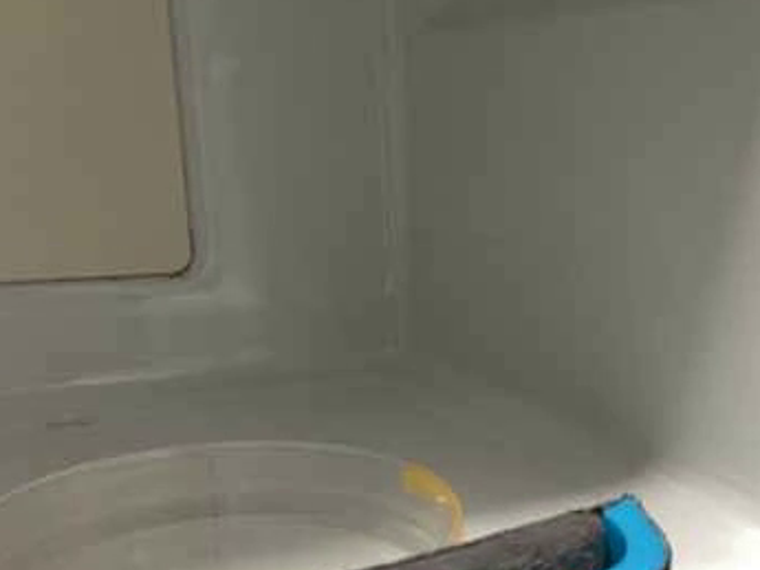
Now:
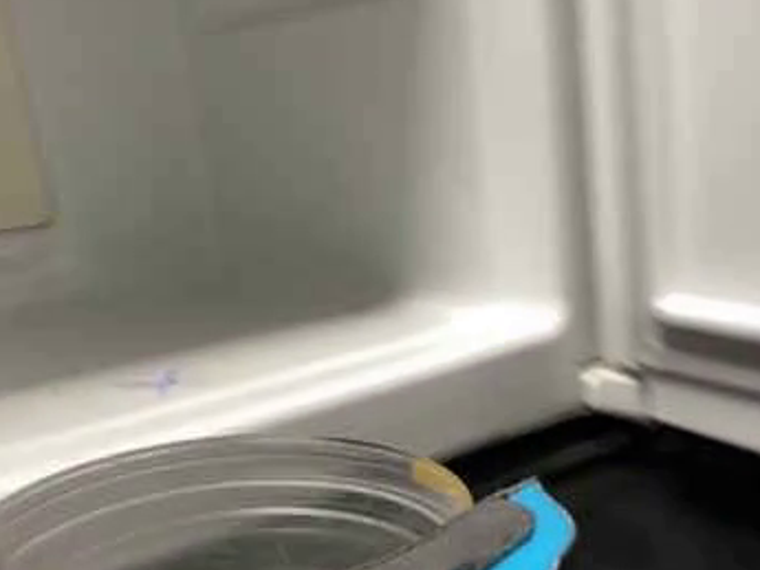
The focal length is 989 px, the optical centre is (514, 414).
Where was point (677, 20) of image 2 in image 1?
out of view
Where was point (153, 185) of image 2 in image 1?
[333, 231]
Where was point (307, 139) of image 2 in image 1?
[551, 199]
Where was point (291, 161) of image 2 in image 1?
[523, 227]
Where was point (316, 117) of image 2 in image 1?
[570, 169]
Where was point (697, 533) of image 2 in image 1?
out of view
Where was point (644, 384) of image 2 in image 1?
out of view
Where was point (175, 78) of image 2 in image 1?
[383, 88]
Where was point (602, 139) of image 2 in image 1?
out of view
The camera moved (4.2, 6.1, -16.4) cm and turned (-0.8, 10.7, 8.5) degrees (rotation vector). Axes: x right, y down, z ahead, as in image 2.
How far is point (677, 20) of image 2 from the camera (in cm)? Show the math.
In image 1: out of view, so can't triangulate
Depth by eye: about 30.0 cm
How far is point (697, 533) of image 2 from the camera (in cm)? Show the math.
In image 1: out of view, so can't triangulate
Depth by eye: about 34.7 cm
